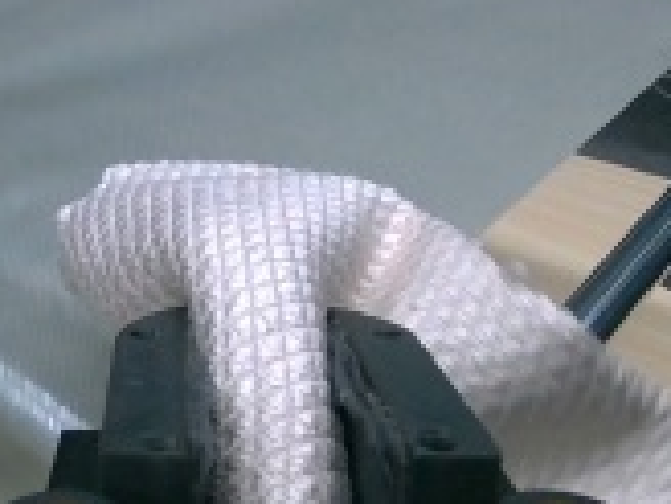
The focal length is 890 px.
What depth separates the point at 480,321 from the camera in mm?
138

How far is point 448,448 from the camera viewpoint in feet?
0.253

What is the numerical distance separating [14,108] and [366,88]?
9.5cm

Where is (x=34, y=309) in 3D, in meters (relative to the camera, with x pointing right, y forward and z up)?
(-0.061, 0.175, -0.011)

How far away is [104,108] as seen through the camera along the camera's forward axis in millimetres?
237

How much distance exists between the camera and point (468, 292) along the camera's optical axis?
14.2 centimetres

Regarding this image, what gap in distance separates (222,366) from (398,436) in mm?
24

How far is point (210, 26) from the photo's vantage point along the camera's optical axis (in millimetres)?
269

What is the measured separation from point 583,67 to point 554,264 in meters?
0.271

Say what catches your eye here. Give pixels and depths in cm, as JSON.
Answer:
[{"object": "cloth", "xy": [276, 243], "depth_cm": 11.7}]

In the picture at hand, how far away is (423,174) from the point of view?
0.205m

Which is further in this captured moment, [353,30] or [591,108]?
[353,30]

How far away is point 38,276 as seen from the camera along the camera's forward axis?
0.182 metres

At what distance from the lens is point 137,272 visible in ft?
0.473

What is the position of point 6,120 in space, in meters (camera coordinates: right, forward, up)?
(-0.089, 0.233, 0.036)

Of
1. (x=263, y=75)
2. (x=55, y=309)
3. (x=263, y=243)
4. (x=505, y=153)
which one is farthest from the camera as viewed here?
(x=263, y=75)

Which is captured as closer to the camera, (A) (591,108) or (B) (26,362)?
(B) (26,362)

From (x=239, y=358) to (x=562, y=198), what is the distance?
0.475 meters
